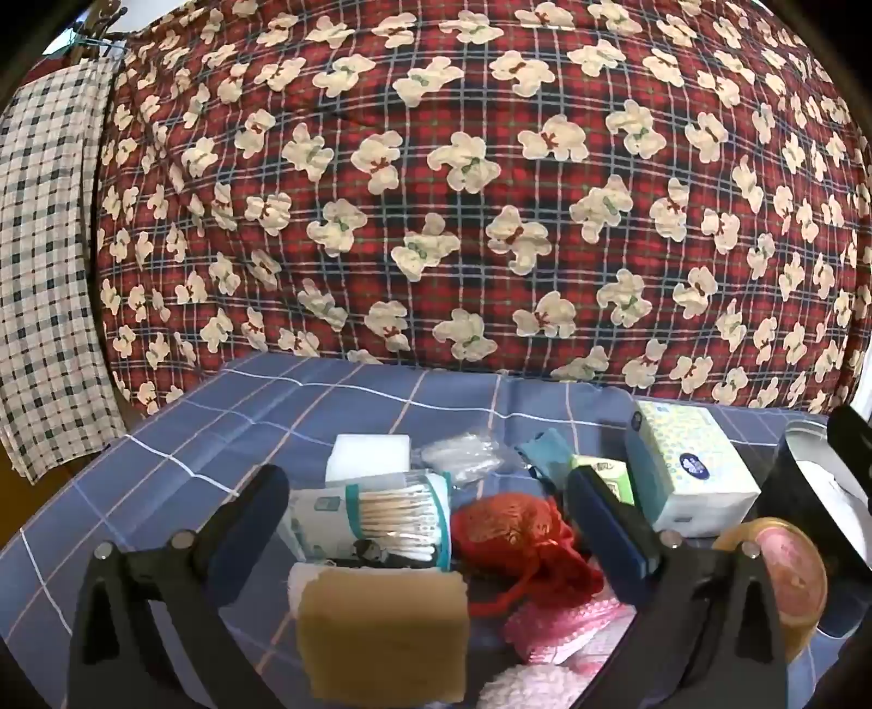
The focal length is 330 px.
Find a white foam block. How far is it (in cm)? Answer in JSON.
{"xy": [371, 453], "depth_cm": 23.0}
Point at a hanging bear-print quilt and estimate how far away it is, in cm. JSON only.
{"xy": [464, 191], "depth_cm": 31.6}
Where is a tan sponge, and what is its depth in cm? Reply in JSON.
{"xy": [382, 633], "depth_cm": 8.9}
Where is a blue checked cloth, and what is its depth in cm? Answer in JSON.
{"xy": [164, 415], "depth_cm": 29.9}
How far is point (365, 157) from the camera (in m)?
0.32
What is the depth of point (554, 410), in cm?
34.9
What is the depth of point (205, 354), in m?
0.52
